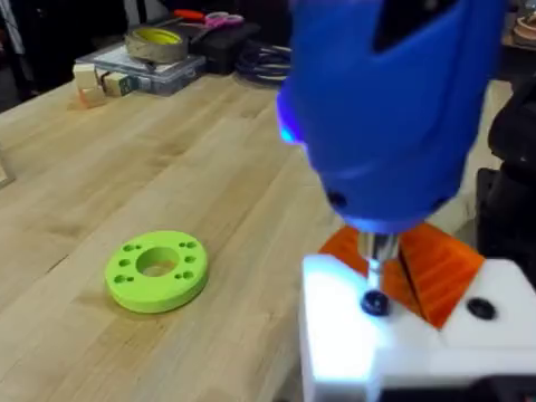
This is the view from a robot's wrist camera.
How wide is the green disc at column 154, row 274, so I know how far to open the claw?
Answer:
3 in
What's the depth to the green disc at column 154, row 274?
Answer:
15 in
